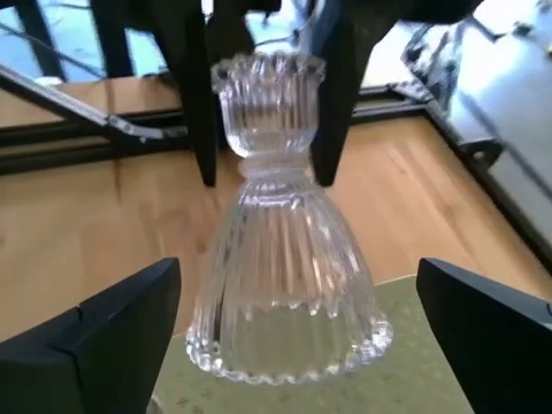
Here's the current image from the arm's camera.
[INFO] closest between pixel (29, 235) and pixel (503, 84): Pixel (29, 235).
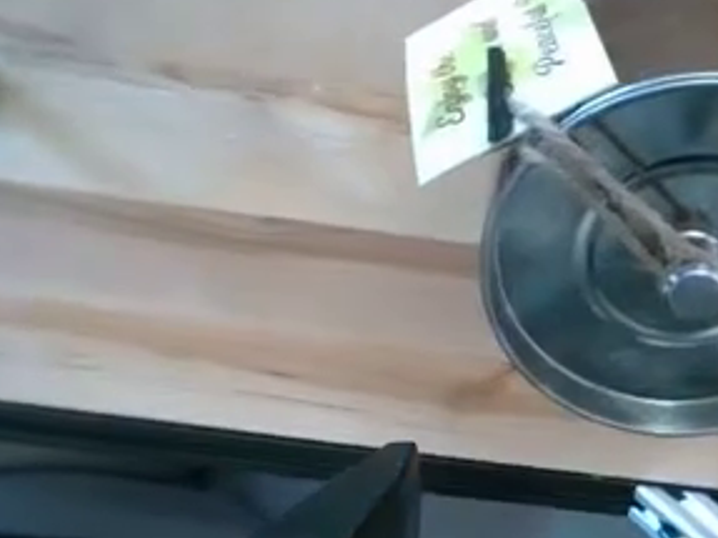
[INFO] closest between the small yellow label at pixel (516, 53) and pixel (206, 263): The small yellow label at pixel (516, 53).
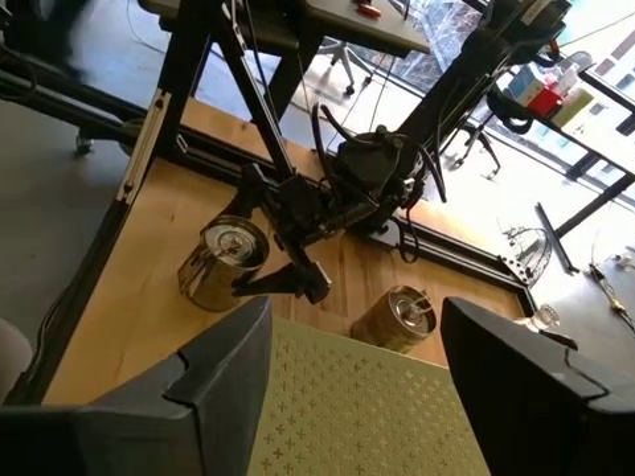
[INFO] closest between the silver holder at pixel (214, 259) and the green perforated stand at pixel (355, 405): The green perforated stand.
